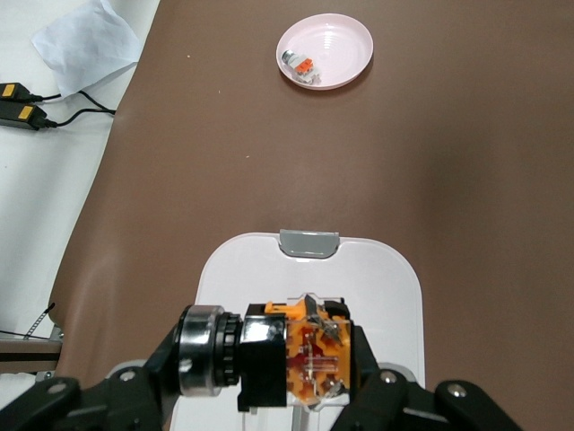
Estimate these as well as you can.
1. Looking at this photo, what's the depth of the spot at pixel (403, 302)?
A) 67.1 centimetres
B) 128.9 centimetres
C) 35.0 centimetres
C) 35.0 centimetres
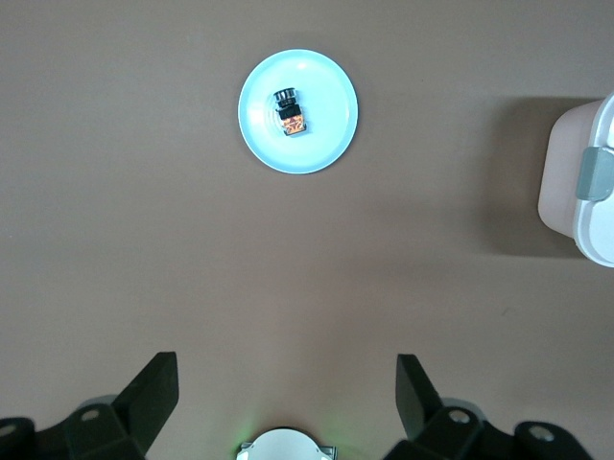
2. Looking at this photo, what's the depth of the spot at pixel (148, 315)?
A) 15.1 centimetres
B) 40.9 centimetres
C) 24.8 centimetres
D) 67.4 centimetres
D) 67.4 centimetres
